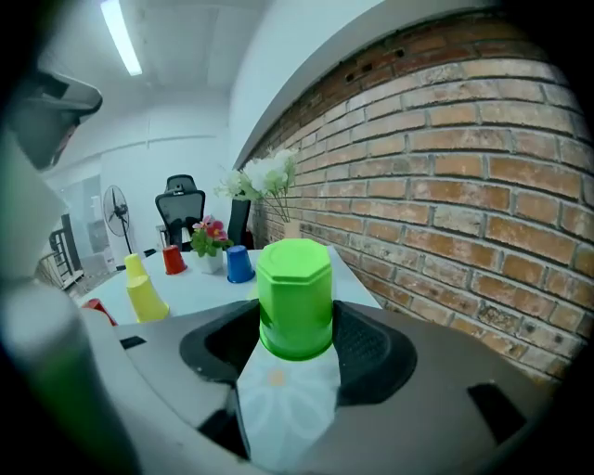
the green cup located at (293,287) distance from viewpoint - 0.072 metres
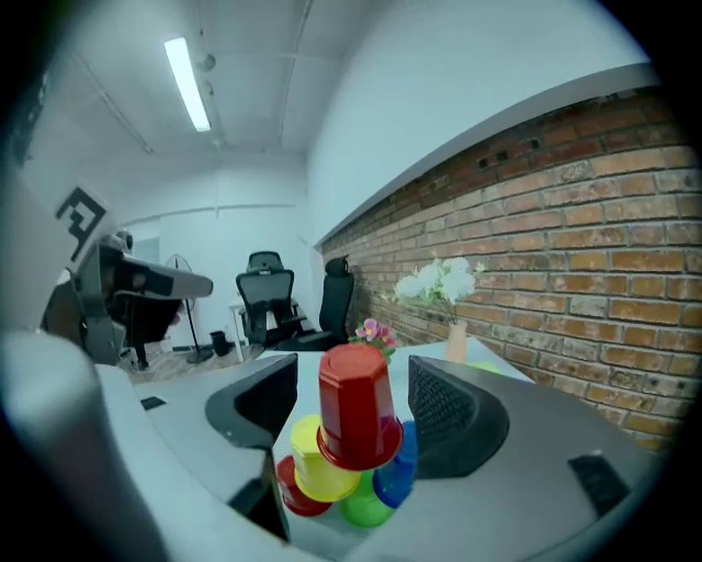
the upturned red cup located at (357,408) distance from viewpoint - 0.068 metres
